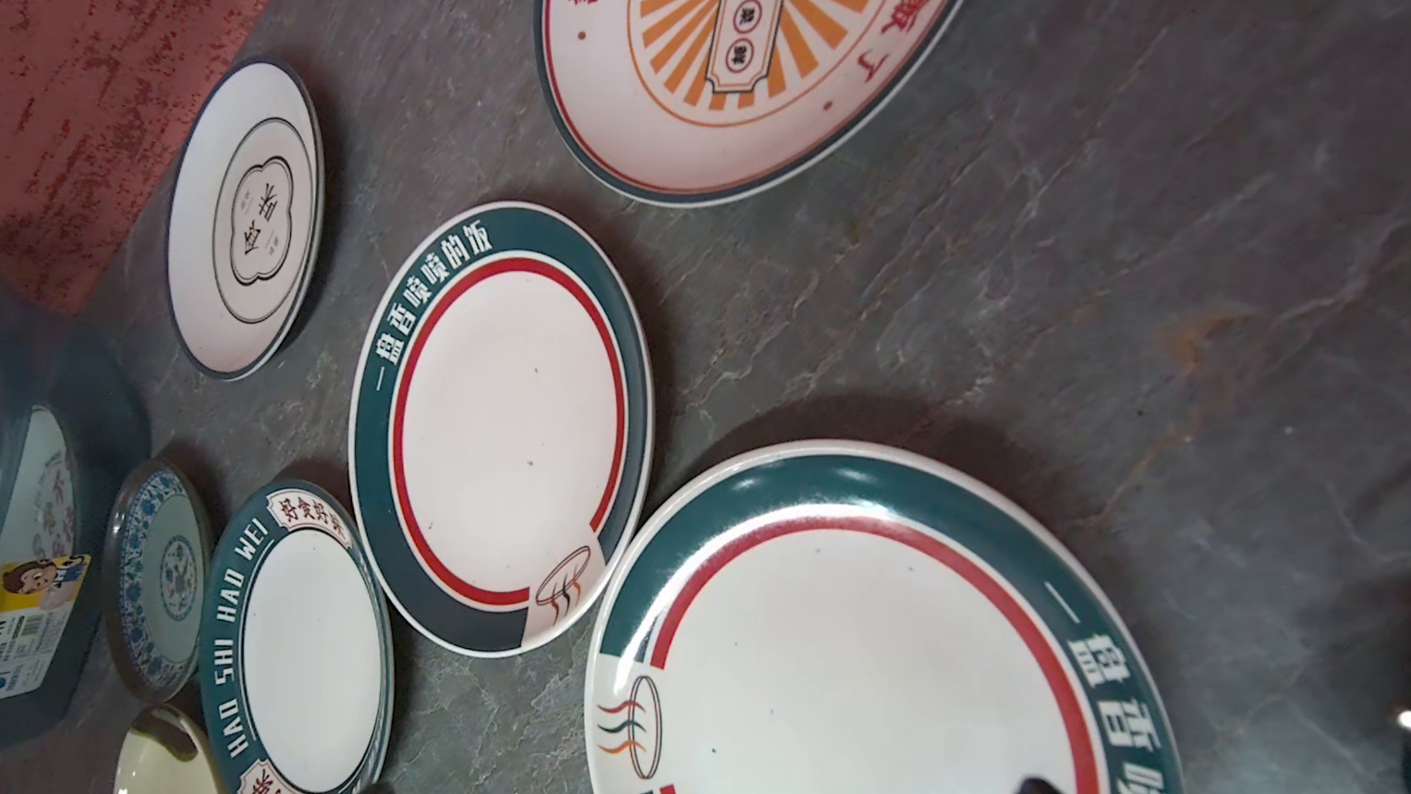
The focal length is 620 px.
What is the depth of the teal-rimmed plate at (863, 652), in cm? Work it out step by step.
Physical size ~ 18.0 cm
Edges: (588, 740), (1171, 740)
Size in pixels = 1171 - 588 = 583 px
Depth = focal length * physical size / size in pixels = 620 * 18.0 / 583 = 19.1 cm
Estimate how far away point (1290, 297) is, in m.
0.155
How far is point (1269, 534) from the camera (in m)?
0.156
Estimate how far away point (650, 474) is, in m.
0.247
